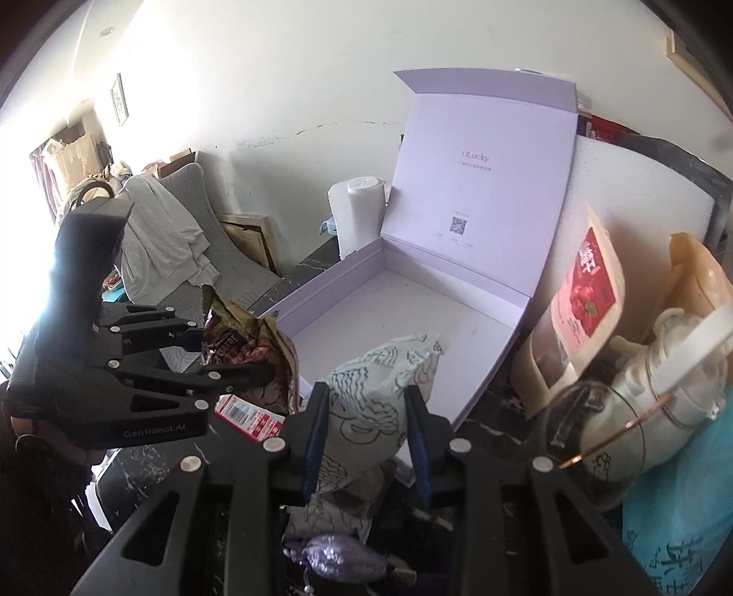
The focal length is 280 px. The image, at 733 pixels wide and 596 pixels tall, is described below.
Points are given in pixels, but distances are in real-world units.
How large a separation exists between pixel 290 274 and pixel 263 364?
30.7 cm

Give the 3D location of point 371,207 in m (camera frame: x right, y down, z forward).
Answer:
(0.009, -0.155, 0.377)

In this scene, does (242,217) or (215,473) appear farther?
(242,217)

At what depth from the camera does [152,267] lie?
0.694 metres

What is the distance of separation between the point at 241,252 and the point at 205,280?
0.835ft

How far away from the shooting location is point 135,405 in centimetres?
9.5

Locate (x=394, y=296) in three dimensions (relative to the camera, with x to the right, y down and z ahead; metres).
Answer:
(0.040, -0.028, 0.382)

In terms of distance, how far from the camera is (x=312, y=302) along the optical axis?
1.147ft

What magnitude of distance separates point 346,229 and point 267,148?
52.6 cm

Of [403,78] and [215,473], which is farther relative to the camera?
[403,78]

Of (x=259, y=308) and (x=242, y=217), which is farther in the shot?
(x=242, y=217)

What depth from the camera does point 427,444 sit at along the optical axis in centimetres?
7.7

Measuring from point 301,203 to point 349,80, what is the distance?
400 mm

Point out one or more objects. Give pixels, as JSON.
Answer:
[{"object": "blue bag", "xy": [677, 509]}, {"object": "glass jar", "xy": [660, 380]}]

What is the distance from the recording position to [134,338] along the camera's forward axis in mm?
142

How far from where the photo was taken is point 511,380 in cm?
26.9

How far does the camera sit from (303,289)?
33.2cm

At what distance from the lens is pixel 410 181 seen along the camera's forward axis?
13.50 inches
